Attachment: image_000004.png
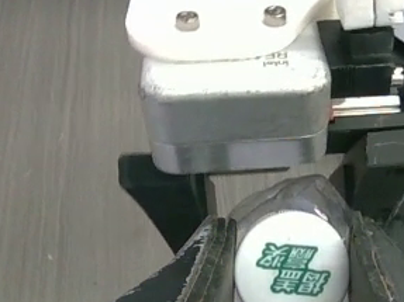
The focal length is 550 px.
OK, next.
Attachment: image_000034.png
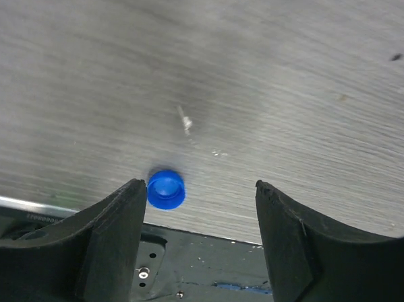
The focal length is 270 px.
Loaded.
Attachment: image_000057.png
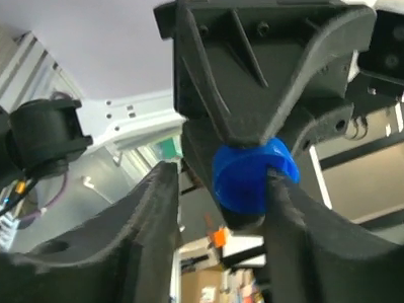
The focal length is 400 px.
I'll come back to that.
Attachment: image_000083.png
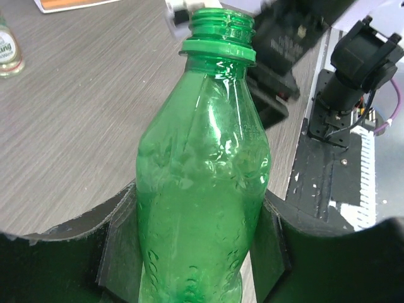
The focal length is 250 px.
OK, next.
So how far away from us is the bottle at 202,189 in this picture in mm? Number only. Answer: 91
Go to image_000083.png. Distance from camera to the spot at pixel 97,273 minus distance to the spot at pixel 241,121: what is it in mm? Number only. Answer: -28
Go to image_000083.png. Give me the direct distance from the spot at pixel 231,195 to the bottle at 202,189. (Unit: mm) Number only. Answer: 12
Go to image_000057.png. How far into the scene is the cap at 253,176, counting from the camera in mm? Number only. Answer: 137
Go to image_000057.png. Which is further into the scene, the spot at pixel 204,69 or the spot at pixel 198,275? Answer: spot at pixel 198,275
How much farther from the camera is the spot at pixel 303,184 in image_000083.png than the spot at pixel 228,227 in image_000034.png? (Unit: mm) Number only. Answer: 125
